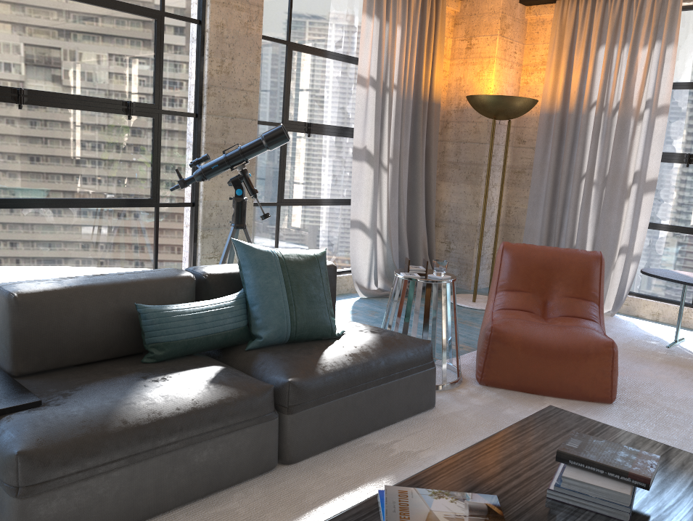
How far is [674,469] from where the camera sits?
6.95 ft

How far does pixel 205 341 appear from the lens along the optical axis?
2695 millimetres

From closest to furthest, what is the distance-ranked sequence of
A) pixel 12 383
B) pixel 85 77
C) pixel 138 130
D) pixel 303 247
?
pixel 12 383 < pixel 85 77 < pixel 138 130 < pixel 303 247

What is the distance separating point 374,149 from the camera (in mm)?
5550

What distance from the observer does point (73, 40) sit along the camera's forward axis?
3.84 metres

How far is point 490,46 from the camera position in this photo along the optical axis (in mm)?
6087

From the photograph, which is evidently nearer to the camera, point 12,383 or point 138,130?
point 12,383

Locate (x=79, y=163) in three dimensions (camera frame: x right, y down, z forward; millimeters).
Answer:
(-1646, -595, 3984)

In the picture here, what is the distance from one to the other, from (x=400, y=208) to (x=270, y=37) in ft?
6.20

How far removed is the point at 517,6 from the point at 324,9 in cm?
211

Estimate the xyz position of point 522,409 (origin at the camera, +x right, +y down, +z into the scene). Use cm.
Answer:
(92, 78, 338)

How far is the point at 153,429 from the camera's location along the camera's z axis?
83.8 inches

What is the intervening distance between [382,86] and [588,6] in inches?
81.8

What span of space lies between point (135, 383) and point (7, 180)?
6.66ft

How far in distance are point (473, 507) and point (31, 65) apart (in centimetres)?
340

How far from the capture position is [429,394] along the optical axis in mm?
3249

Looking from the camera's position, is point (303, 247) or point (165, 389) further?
point (303, 247)

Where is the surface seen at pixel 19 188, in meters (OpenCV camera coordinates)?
(-1.90, -0.42, 3.76)

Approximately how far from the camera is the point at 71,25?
150 inches

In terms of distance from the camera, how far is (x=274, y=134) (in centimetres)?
395

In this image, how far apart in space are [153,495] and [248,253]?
115cm

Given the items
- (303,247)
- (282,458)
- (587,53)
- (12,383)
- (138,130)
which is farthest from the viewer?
(587,53)

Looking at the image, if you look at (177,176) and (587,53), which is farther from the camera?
(587,53)
